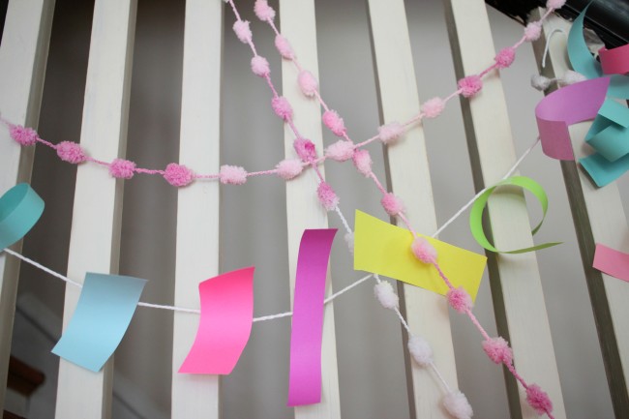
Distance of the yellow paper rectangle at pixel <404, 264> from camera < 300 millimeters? no
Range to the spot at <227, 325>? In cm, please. 52.4 centimeters
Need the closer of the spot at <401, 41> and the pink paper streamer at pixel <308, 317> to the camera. the pink paper streamer at pixel <308, 317>
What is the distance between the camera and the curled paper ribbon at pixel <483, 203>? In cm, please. 56.6 centimeters
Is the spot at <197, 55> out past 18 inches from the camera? yes
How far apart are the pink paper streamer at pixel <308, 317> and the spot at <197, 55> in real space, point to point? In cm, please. 24.4 centimeters
